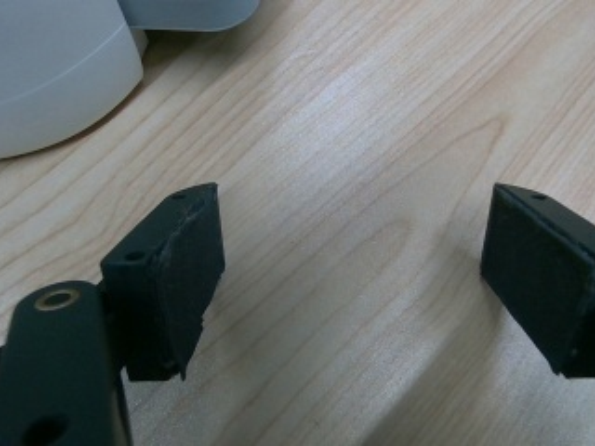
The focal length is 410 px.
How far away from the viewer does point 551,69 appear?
131mm

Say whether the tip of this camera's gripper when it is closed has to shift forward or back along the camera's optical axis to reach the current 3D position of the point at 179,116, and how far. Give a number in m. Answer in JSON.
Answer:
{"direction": "forward", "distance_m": 0.023}

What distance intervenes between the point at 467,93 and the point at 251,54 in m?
0.074

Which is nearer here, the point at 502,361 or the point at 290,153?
the point at 502,361

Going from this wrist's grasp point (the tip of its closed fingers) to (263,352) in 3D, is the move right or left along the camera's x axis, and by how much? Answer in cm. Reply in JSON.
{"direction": "left", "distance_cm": 2.1}

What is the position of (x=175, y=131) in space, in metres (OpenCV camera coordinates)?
(-0.037, -0.028, 0.127)

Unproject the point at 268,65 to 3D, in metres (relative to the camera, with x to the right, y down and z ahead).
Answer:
(-0.009, -0.053, 0.137)

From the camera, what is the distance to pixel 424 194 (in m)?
0.113

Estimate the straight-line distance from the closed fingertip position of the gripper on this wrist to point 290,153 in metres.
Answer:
0.026

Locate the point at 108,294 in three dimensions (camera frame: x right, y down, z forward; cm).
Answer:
(-3.1, 1.2, 6.9)

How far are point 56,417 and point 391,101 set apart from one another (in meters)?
0.117

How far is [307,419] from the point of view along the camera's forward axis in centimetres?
9.1

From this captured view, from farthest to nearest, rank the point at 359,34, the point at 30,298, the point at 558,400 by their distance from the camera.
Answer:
1. the point at 359,34
2. the point at 558,400
3. the point at 30,298

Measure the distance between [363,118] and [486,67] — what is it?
0.159 ft

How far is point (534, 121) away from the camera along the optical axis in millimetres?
122

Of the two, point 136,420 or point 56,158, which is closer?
point 136,420

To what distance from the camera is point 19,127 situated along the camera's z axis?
0.376ft

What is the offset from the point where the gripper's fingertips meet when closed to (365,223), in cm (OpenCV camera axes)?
(0.6, 0.5, 0.4)

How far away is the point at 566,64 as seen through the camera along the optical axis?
5.20 inches

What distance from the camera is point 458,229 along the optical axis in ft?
0.355

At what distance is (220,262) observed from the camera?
105 millimetres

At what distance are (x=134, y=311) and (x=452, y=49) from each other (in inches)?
5.13

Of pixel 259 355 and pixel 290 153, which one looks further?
pixel 290 153

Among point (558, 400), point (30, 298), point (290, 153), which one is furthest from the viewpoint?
point (290, 153)

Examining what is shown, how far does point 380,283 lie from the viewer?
0.338ft

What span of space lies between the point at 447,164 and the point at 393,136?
0.060 ft

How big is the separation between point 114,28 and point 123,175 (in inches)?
1.55
